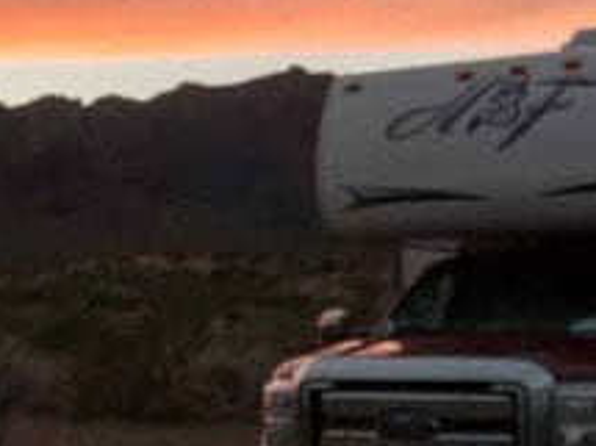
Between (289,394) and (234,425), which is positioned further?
(234,425)

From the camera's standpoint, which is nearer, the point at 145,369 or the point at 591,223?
the point at 591,223

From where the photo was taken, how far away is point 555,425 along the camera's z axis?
9.30m

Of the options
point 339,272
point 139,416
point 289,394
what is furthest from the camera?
point 339,272

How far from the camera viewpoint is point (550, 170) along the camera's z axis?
11.1 meters

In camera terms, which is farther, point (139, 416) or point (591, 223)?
point (139, 416)

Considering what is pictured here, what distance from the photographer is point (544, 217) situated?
11.2 m

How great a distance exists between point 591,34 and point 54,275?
4048cm

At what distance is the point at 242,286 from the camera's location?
44.8 m

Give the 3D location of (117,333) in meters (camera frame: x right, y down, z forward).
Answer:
(-2.37, 1.46, 24.55)

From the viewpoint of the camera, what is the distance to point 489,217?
1132cm

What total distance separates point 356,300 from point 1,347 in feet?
64.3

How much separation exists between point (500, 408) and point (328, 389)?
0.90 meters

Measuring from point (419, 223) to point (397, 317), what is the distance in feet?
2.10

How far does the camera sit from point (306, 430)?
9.65 m

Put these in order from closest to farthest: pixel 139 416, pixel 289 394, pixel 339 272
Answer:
pixel 289 394 → pixel 139 416 → pixel 339 272

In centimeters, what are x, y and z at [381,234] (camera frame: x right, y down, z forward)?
(51, 7, 1185)

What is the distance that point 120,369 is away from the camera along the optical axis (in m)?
20.0

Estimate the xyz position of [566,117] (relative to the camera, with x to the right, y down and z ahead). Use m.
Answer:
(1.55, -0.61, 11.15)

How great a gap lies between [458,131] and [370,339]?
1.47 m

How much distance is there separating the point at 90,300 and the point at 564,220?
27.1m

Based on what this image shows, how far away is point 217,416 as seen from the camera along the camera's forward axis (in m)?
20.0

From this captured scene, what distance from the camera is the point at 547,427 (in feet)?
30.5
